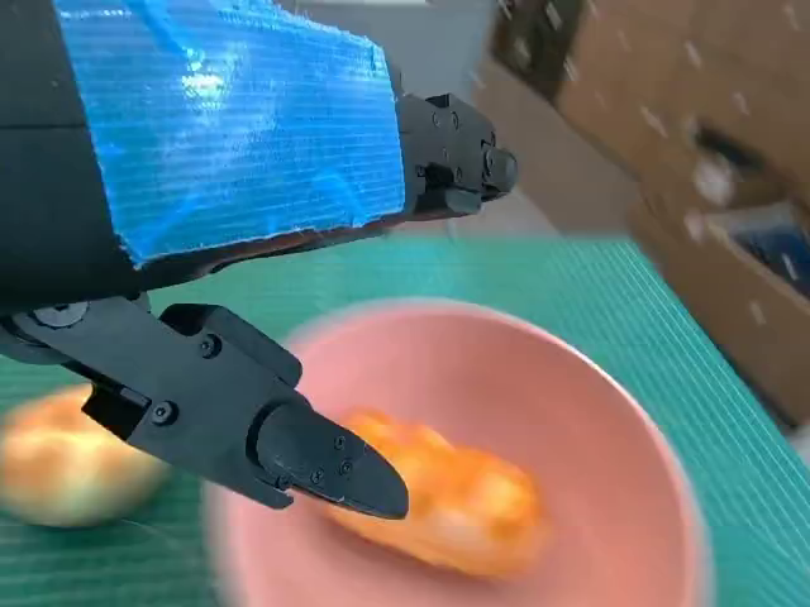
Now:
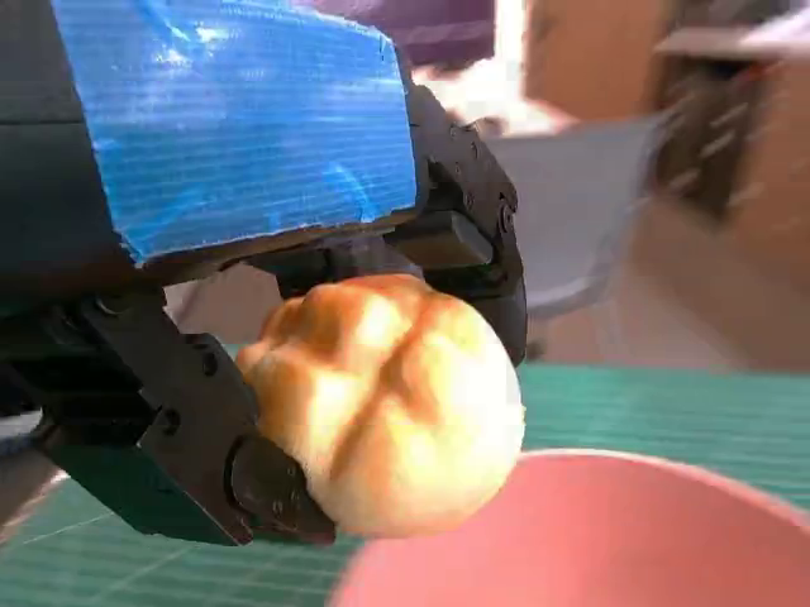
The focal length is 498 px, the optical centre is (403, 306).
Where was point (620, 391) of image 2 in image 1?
[458, 258]
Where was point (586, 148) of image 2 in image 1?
[434, 24]
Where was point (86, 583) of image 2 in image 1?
out of view
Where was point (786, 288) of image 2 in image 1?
[597, 160]
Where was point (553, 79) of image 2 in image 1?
out of view
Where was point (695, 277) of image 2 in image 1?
[528, 149]
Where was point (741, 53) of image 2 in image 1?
out of view
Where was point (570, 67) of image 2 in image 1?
out of view
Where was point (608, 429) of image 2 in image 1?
[448, 289]
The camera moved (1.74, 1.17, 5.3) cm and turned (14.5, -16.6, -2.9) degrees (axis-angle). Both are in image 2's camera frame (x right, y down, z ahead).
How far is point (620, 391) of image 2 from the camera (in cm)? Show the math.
In image 1: (458, 258)
Lens distortion: small
With the camera's turn undone = (458, 258) rotated by (-14.5, 16.6, 2.9) degrees = (615, 394)
Disparity in x = 615 - 620 = -5 px, too small to triangulate
Estimated depth ≈ 38.4 cm
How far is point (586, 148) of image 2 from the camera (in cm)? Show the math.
In image 1: (434, 24)
Lens distortion: small
With the camera's turn undone = (434, 24) rotated by (-14.5, 16.6, 2.9) degrees = (586, 166)
Disparity in y = 166 - 148 = 18 px
Pixels from centre = 166 - 306 = -140 px
Depth = (focal length · move down - pixels from centre · move ahead) / disparity = (498 · 1.17 - (-140) · 5.3) / 18 = (582.66 - (-742)) / 18 = 1324.66 / 18 = 73.6 cm
